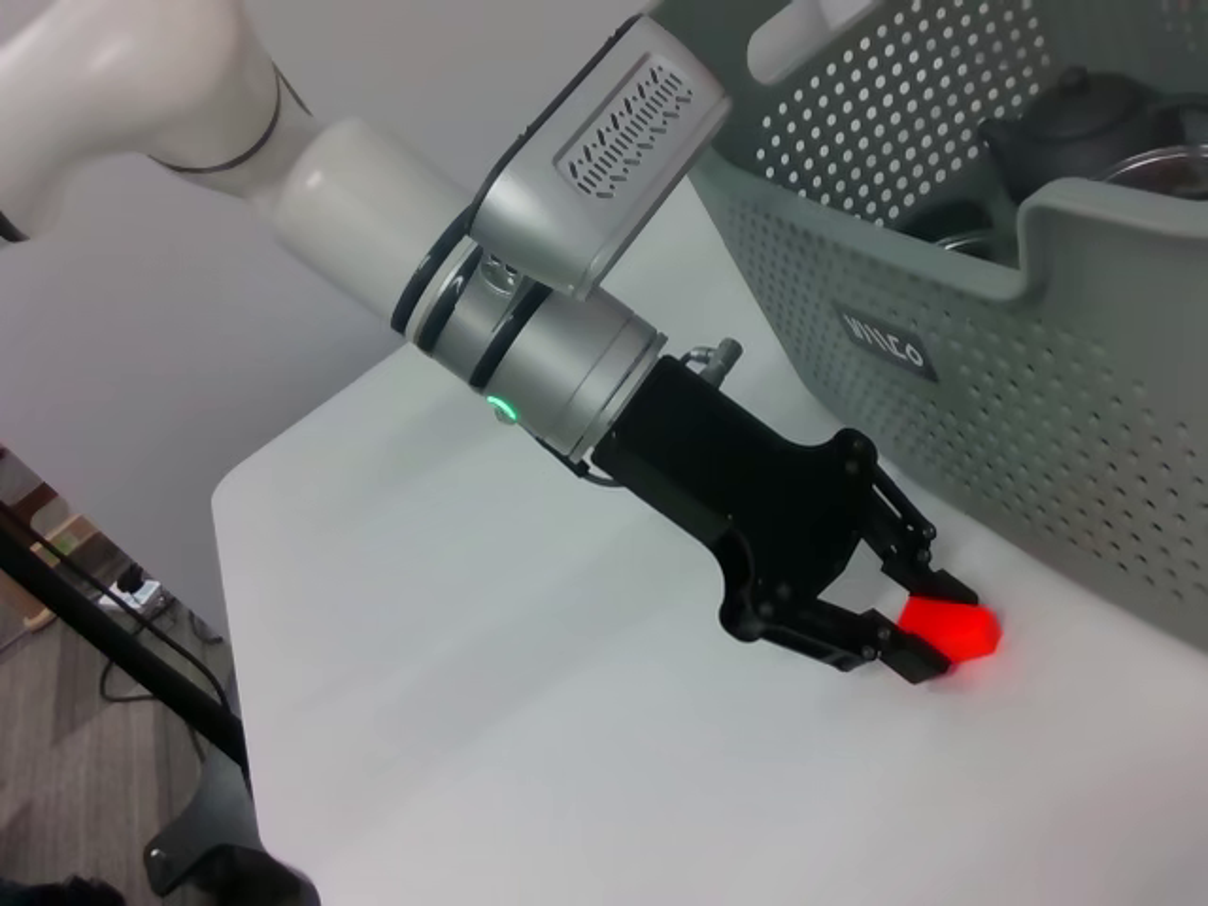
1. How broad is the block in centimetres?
I'd say 2.0 cm.
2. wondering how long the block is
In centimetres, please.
I make the block about 3.5 cm.
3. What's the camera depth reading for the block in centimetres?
41.1 cm.
